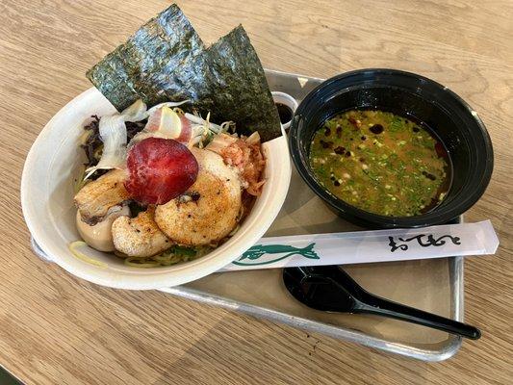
longest side of the black plastic spoon at (x=358, y=298) - 14.3cm.
the black plastic bowl at (x=410, y=106) width across - 15.6cm.
width (the white plastic bowl at (x=62, y=211)) - 17.2cm.
real distance the white plastic bowl at (x=62, y=211) to the black plastic spoon at (x=358, y=298) - 21.7cm.
est. length of the stainless steel tray at (x=375, y=278) - 31.5cm.
